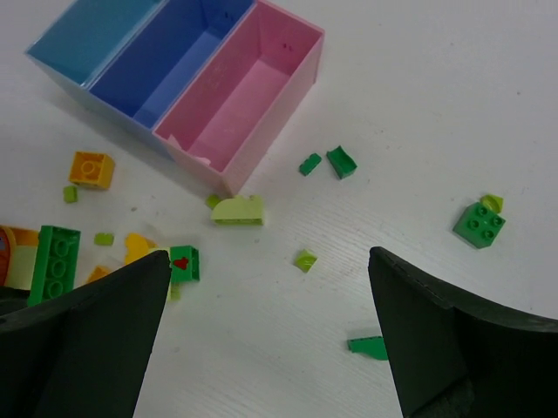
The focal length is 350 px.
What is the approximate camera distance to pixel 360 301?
326mm

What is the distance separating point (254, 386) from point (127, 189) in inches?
9.02

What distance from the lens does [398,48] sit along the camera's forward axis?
0.396m

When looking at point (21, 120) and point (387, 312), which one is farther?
point (21, 120)

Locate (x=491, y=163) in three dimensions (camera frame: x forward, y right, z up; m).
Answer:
(0.361, 0.222, 0.051)

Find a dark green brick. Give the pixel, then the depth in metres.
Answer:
[479, 223], 0.323 metres

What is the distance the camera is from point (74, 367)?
0.264 feet

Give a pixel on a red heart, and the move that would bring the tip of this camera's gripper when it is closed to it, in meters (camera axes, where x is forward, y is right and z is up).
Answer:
[183, 264], offset (0.156, -0.081, -0.028)

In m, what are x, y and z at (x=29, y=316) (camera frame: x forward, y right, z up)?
(0.079, -0.058, -0.024)

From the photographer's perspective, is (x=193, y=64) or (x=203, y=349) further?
(x=193, y=64)

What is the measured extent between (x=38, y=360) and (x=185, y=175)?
301 mm

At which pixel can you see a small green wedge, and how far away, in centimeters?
[368,347], 30.3 centimeters

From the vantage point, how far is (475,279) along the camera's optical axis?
1.087 feet

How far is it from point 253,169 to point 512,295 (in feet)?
0.920

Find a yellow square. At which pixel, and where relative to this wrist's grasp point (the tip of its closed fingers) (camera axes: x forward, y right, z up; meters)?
[91,168], offset (0.198, -0.186, 0.063)

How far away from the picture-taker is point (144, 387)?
30.8 centimetres

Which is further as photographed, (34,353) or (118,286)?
(118,286)

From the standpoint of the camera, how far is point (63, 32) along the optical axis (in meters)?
0.330

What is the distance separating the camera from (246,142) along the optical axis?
11.34 inches

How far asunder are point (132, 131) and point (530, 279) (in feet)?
1.370

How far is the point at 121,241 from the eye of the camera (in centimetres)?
34.1
